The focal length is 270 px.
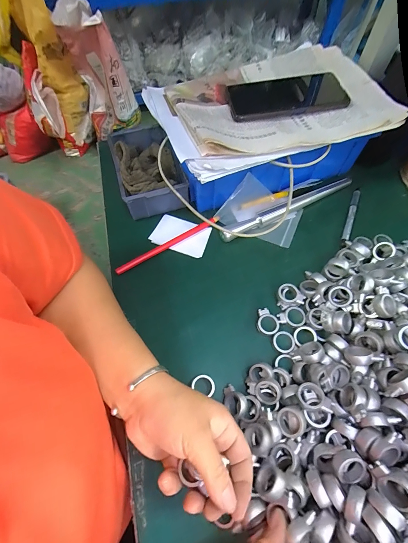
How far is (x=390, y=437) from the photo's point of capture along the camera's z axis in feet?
0.76

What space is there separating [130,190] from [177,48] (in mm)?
1709

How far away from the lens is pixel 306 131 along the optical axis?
34.9 centimetres

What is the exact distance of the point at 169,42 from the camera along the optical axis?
5.146 feet

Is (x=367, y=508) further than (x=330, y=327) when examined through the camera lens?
No

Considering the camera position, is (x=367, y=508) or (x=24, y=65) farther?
(x=24, y=65)

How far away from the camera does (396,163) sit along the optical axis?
0.44 meters

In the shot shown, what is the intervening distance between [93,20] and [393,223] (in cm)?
166.2

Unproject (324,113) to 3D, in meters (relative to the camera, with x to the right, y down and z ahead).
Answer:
(0.164, -0.214, 0.363)

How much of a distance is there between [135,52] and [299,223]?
1915 millimetres

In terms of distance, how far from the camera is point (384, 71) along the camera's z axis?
1.263ft

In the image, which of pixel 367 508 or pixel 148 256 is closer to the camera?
pixel 367 508

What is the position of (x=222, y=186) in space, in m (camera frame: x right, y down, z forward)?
(0.026, -0.122, 0.384)

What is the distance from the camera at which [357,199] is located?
1.378 feet

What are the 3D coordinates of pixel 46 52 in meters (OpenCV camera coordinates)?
(-0.949, -1.320, 1.612)

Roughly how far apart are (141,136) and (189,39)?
4.894 feet

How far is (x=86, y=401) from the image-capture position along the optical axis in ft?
0.71

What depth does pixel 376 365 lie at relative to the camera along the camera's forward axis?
0.897 feet

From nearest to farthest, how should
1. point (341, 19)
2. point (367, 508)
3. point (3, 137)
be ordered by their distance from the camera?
point (367, 508) → point (341, 19) → point (3, 137)

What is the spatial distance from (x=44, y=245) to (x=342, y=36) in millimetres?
1812

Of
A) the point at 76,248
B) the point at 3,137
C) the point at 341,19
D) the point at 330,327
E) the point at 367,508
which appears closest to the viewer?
the point at 367,508

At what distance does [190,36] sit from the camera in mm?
1474

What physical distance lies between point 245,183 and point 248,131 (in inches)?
2.58
